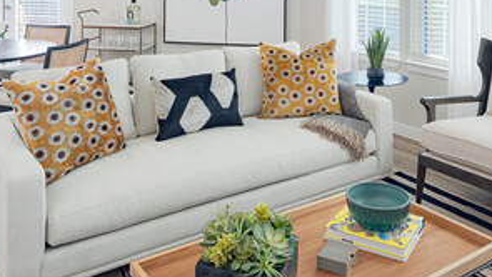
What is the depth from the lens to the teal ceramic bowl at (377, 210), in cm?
209.8
